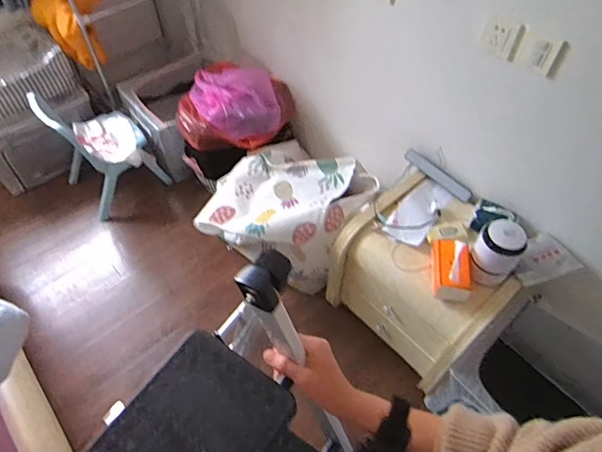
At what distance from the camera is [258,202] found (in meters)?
1.507

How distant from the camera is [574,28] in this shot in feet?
3.033

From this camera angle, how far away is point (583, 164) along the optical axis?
44.93 inches

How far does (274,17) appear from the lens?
5.706 feet

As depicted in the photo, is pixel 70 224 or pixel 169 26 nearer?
pixel 70 224

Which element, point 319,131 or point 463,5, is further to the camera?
point 319,131

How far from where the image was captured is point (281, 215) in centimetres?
142.3

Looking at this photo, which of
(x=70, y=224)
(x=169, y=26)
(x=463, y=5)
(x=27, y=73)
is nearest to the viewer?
(x=463, y=5)

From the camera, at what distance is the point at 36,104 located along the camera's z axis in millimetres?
1687

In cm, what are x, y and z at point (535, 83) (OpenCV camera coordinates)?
(59.7, -36.3, 109.8)

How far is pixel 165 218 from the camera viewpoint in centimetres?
233.1

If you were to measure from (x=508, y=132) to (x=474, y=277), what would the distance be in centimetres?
43.4

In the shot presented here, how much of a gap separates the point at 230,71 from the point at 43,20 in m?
0.910

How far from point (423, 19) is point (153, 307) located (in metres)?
1.444

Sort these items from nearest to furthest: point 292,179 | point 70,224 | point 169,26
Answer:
point 292,179 → point 70,224 → point 169,26

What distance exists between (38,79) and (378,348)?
184.3 cm

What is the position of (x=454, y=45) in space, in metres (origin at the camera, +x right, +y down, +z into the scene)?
(0.432, -0.507, 1.215)

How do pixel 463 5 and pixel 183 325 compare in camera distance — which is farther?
pixel 183 325

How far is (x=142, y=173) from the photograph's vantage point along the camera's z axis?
222.4 cm

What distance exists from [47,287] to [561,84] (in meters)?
1.968

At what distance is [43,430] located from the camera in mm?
1183

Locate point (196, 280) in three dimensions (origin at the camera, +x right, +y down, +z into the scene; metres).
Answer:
(-0.436, 0.229, 1.792)

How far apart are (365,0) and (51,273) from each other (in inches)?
65.60
